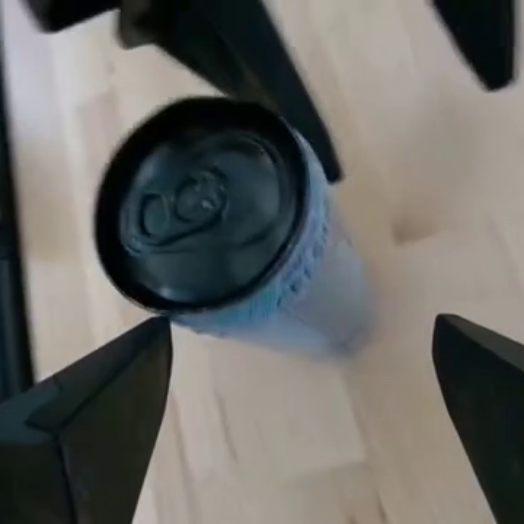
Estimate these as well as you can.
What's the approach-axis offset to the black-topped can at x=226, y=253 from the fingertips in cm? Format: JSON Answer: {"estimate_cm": 0.7}
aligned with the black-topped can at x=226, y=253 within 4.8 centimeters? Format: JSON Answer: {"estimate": true}
